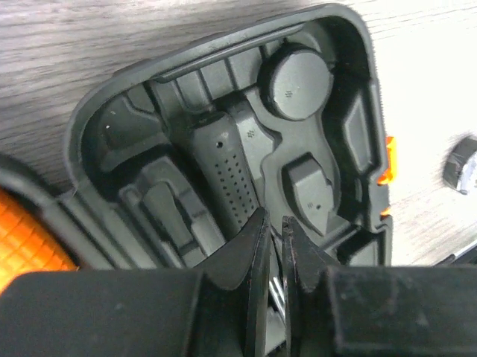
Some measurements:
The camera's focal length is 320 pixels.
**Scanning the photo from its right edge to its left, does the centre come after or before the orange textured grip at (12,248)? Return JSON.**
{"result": "before"}

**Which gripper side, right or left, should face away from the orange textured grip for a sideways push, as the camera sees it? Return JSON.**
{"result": "right"}

